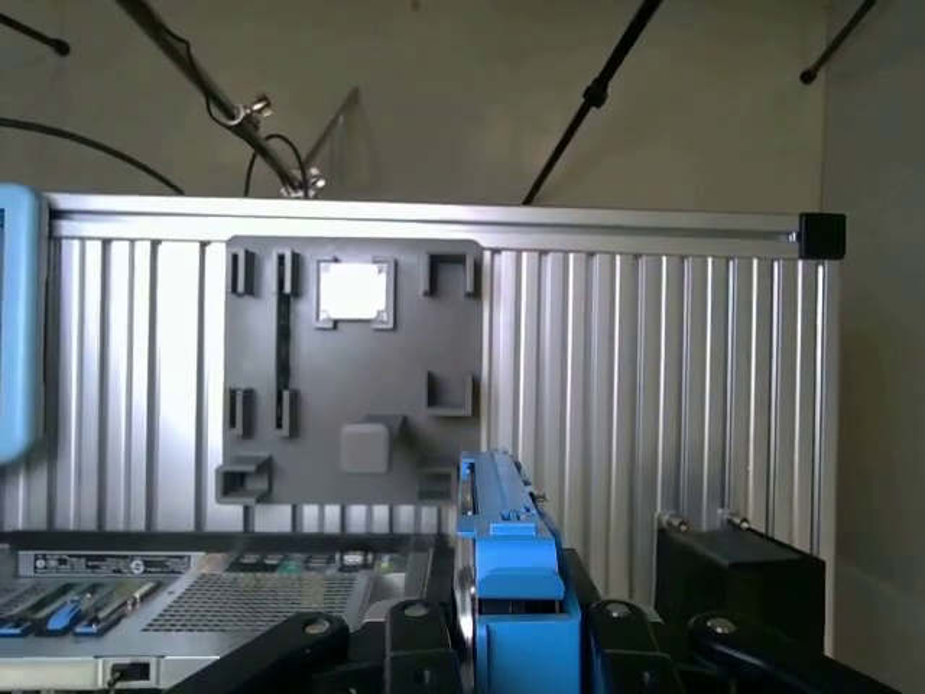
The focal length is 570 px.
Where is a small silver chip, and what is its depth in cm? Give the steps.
Position in the image: (353, 292)
Opposite edges: (318, 292), (389, 292)
Size in the image = 389 - 318 = 71 px
Actual size ~ 5.6 cm
Distance from the camera = focal length * actual size / size in the image = 570 * 5.6 / 71 = 45.0 cm
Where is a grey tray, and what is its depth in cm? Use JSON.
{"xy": [353, 378], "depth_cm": 46.2}
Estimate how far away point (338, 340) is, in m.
0.461
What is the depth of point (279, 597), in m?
0.364
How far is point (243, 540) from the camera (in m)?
0.446
